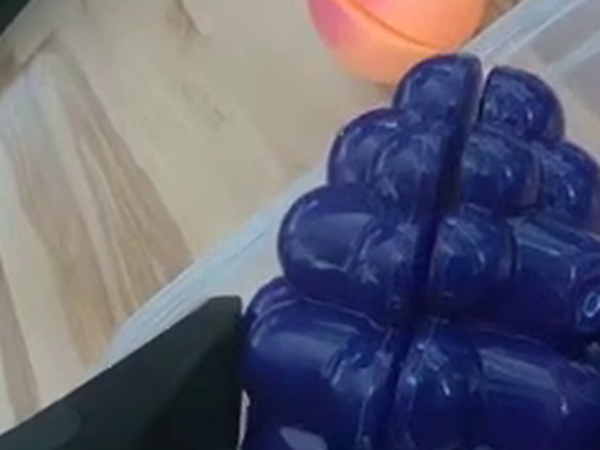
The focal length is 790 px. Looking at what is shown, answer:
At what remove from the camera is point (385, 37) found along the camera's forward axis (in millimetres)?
215

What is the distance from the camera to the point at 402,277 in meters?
0.082

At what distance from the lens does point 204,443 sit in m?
0.086

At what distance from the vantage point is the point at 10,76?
386mm

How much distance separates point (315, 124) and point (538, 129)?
17.5 cm

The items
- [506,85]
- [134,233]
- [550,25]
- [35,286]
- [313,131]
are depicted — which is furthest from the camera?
[35,286]

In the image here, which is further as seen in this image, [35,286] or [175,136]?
[35,286]

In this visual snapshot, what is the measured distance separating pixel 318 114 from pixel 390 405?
195mm

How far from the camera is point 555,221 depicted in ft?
0.286

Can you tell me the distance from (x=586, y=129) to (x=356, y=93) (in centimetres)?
8.0

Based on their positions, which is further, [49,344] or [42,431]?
[49,344]

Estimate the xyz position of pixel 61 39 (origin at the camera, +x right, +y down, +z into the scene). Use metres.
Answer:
(-0.111, -0.087, 0.369)

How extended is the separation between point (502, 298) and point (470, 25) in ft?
0.511

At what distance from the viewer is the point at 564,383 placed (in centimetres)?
8.0

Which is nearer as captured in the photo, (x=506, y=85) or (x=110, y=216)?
(x=506, y=85)

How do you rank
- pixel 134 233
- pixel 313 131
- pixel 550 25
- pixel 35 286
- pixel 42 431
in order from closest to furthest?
1. pixel 42 431
2. pixel 550 25
3. pixel 313 131
4. pixel 134 233
5. pixel 35 286

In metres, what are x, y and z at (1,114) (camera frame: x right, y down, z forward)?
(-0.142, -0.053, 0.381)

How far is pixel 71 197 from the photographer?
1.092 feet

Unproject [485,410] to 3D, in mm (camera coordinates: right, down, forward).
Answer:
(19, 19, 79)

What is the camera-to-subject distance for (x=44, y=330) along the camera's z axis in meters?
0.321

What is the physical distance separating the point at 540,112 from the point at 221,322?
0.152 feet

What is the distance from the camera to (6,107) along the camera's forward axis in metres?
0.382

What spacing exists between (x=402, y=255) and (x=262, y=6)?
231 millimetres
